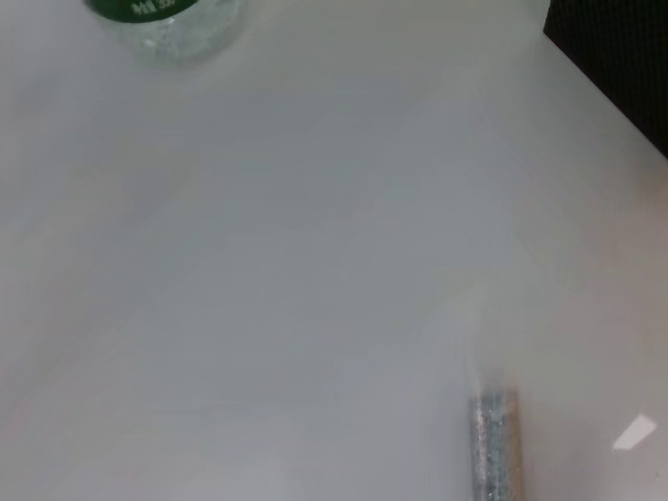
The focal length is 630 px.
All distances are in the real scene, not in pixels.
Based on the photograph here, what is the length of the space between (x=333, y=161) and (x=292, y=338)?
64mm

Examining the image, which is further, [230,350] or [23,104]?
[23,104]

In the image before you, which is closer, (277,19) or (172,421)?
(172,421)

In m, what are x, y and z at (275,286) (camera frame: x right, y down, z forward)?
(-0.022, 0.012, 0.212)

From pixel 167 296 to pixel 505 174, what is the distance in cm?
12.1

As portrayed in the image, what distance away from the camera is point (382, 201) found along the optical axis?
21.5cm

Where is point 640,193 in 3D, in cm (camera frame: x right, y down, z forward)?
(9.6, -1.9, 20.5)

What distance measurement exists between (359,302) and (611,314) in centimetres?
7.8

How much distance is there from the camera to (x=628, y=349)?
0.193m

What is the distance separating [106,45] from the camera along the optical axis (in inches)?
9.79

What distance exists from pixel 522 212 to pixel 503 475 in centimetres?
8.2

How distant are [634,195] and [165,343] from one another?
160 mm

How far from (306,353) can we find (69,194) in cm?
10.6

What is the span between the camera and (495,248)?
20.6 centimetres

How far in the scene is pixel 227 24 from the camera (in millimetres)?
224

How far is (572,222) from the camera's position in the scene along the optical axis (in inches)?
8.07

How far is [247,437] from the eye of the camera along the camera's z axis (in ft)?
0.656

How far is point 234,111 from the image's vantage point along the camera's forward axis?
0.232m

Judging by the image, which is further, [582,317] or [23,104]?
[23,104]

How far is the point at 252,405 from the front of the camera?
0.664ft

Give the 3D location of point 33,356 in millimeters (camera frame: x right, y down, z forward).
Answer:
(-105, 36, 217)
